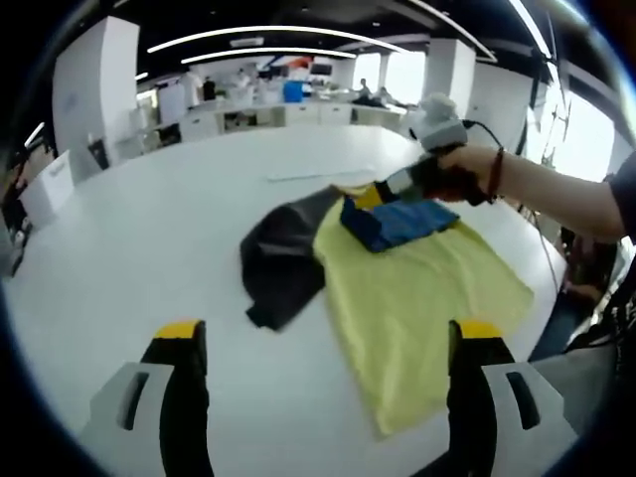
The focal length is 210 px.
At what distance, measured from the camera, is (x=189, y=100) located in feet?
9.026

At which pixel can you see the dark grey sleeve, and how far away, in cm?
(282, 263), 26.6 cm

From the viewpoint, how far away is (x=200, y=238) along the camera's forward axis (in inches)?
12.10

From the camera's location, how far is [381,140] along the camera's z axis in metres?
0.859

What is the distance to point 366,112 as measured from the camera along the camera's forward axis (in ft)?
9.424

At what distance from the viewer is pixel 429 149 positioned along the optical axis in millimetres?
212

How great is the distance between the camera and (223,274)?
258 millimetres

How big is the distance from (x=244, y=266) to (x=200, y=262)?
3.23 inches

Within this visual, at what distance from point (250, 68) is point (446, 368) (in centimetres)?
717.1

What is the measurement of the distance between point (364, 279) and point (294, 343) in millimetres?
123

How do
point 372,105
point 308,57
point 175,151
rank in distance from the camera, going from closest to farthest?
point 175,151
point 372,105
point 308,57

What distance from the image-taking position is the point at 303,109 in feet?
6.608

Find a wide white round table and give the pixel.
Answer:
[130,257]

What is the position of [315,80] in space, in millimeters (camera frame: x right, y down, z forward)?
(-271, -3923, 4389)

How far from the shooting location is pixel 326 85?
4687mm

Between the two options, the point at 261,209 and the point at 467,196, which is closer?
the point at 467,196

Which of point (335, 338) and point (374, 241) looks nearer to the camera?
point (335, 338)

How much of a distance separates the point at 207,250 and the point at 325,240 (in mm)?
186

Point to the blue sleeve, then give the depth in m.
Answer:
(397, 221), 0.374 m

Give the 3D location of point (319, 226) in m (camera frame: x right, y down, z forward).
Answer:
(-0.011, -0.013, 0.351)
